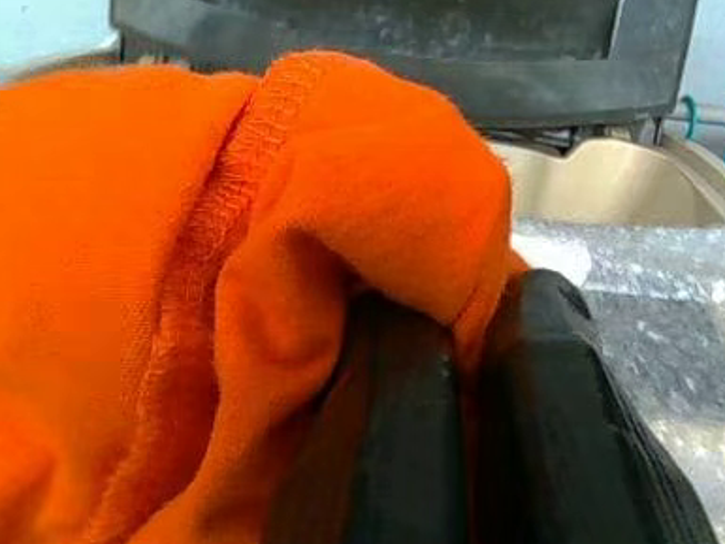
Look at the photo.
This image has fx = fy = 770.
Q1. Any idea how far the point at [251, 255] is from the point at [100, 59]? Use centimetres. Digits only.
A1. 55.1

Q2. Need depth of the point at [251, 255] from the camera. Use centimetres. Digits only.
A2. 7.3

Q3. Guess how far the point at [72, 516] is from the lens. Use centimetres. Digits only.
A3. 8.8

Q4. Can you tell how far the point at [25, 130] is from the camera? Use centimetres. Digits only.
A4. 8.7

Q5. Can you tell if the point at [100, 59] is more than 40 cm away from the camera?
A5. Yes.

